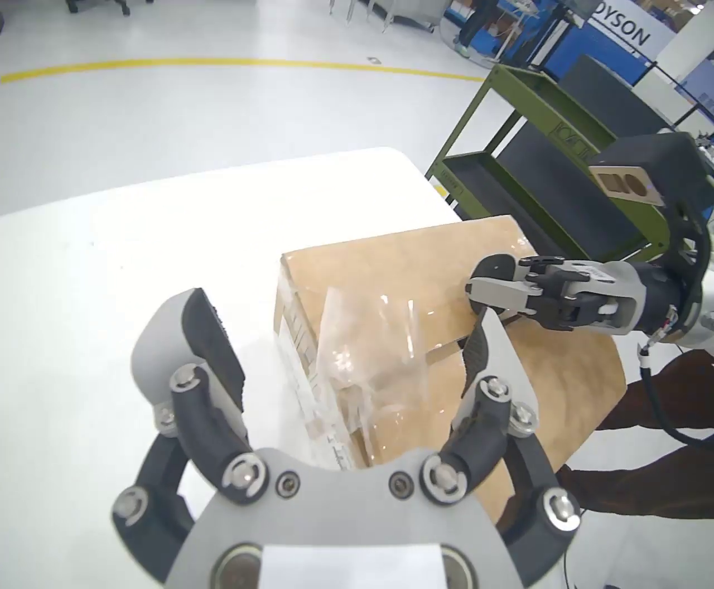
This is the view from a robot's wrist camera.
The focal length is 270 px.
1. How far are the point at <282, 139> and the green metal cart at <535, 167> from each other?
Approximately 133.8 cm
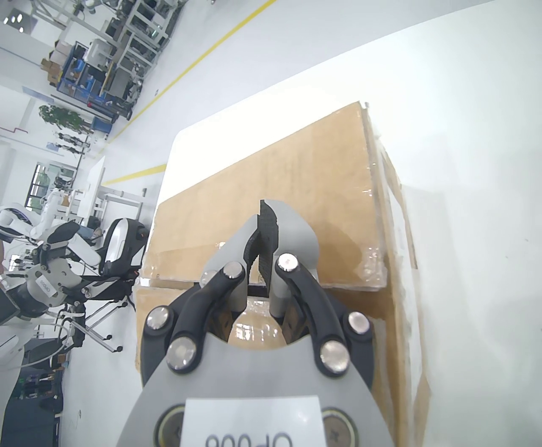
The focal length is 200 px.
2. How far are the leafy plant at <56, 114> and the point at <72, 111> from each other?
Approximately 43.9 cm
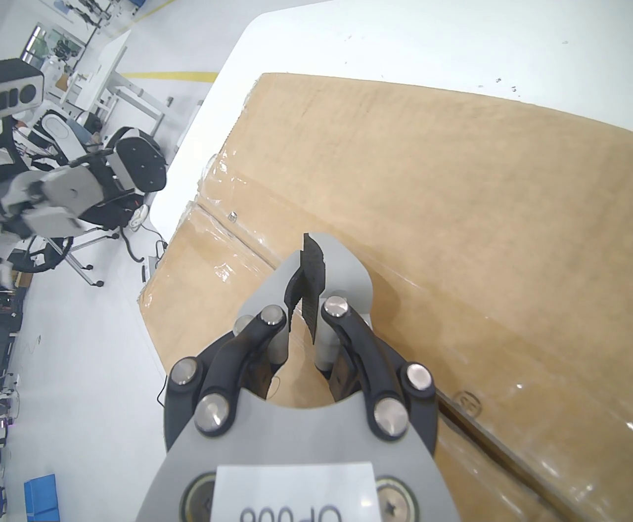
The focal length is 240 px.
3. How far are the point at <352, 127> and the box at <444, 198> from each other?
Approximately 7.6 cm
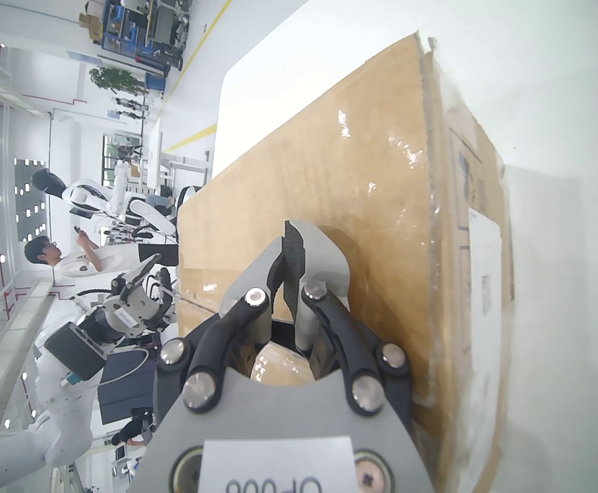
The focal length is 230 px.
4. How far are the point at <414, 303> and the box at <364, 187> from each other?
Approximately 6.1 cm
